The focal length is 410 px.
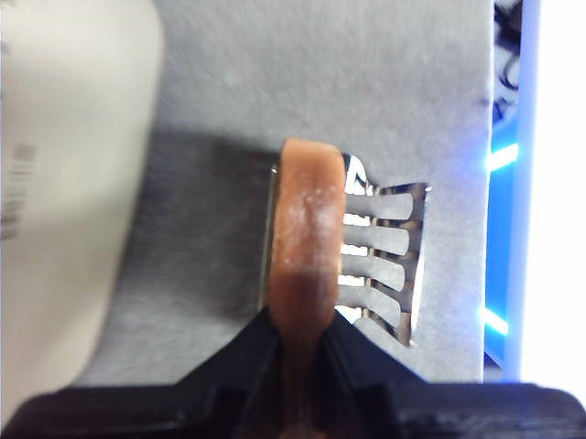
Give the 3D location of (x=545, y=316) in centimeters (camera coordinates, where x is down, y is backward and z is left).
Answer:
(6.3, -27.0, -15.8)

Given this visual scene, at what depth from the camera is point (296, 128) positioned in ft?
0.86

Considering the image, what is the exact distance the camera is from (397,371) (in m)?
0.09

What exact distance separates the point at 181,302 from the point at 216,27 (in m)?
0.17

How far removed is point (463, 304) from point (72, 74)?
0.24 m

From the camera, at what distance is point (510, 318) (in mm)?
277

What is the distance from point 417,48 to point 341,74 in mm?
51

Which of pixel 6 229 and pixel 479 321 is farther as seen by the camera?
pixel 479 321

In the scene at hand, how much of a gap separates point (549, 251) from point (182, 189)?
0.782ft

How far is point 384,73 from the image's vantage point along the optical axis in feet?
0.86

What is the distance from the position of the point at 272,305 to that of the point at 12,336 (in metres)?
0.11

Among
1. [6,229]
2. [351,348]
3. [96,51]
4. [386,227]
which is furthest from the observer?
[386,227]

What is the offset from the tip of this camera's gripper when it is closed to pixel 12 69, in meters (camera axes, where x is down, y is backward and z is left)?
(-0.075, -0.001, 0.087)

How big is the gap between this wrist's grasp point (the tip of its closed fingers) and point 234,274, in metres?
0.15

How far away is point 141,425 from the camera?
2.55 inches

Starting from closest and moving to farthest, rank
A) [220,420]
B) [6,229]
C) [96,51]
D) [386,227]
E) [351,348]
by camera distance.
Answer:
[220,420] < [351,348] < [6,229] < [96,51] < [386,227]

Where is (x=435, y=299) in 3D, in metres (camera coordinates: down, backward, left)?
(0.051, -0.265, -0.086)

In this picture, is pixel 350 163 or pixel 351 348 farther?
pixel 350 163

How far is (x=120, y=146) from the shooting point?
0.21m

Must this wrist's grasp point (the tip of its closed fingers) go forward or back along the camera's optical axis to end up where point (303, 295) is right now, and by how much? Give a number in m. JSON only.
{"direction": "back", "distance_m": 0.018}

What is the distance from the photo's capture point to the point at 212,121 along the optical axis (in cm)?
26.0

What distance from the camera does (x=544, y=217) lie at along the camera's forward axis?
0.27m

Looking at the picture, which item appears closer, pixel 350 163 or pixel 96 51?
pixel 96 51

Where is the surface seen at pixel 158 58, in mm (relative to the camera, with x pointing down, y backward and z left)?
(-92, -236, 80)

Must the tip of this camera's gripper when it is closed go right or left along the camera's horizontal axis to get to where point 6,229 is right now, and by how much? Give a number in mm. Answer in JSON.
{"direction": "left", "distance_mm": 98}

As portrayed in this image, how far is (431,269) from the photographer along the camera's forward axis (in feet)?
0.87

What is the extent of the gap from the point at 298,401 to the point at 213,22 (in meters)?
0.23
